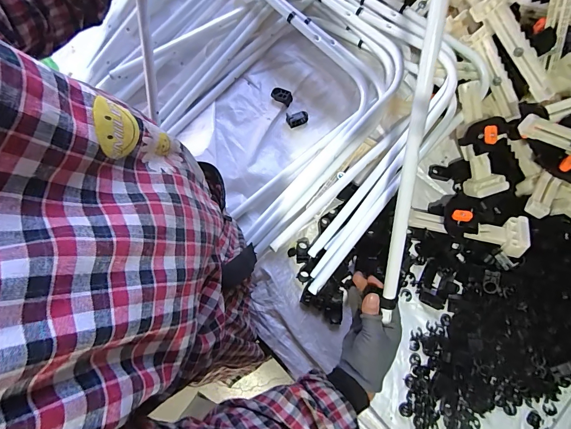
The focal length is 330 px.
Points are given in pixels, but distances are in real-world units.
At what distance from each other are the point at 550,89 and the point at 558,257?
0.951 ft

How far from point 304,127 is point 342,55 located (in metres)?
0.15

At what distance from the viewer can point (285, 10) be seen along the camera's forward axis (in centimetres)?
63.6

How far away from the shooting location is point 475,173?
609 mm

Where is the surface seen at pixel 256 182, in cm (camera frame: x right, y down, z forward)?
(-5.5, -6.1, 62.9)

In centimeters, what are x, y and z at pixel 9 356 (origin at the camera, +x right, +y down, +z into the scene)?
(-10.0, 5.1, 11.9)

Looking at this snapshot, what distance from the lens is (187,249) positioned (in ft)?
0.75

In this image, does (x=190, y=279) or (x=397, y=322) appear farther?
(x=397, y=322)

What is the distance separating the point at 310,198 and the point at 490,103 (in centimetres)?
40.0

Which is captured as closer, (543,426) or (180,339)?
(180,339)

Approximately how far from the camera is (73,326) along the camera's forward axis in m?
0.14

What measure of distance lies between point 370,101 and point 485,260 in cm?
35.6

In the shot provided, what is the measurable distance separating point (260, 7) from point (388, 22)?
0.26 meters

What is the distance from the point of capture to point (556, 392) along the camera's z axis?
557mm

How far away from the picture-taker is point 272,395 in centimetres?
37.5

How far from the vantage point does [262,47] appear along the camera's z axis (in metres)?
0.70

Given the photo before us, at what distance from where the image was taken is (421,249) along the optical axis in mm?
606

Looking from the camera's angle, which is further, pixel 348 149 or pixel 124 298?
pixel 348 149

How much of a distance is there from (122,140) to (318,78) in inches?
23.08

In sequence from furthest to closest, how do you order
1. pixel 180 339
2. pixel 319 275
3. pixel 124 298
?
1. pixel 319 275
2. pixel 180 339
3. pixel 124 298

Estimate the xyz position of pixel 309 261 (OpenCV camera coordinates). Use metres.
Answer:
(0.042, 0.083, 0.580)

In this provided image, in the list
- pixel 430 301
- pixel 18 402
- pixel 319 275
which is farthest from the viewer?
pixel 430 301

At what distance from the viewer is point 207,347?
0.34 m
